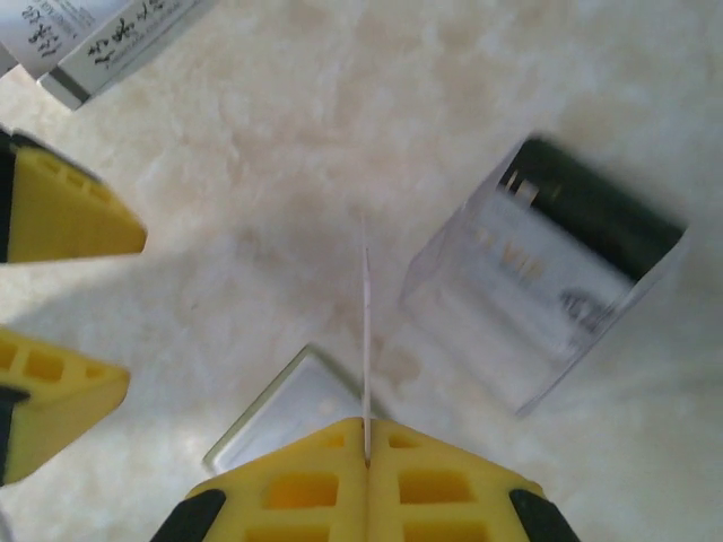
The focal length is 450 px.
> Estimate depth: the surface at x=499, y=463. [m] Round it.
Around 0.26 m.
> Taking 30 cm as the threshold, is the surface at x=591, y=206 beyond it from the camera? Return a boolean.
False
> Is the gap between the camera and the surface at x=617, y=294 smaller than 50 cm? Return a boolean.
True
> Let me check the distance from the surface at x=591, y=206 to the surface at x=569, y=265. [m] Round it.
About 0.03 m, straight-line.
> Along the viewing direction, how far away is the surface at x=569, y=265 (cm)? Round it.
23 cm, roughly.
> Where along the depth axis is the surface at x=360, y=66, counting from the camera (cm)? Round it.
38 cm from the camera.
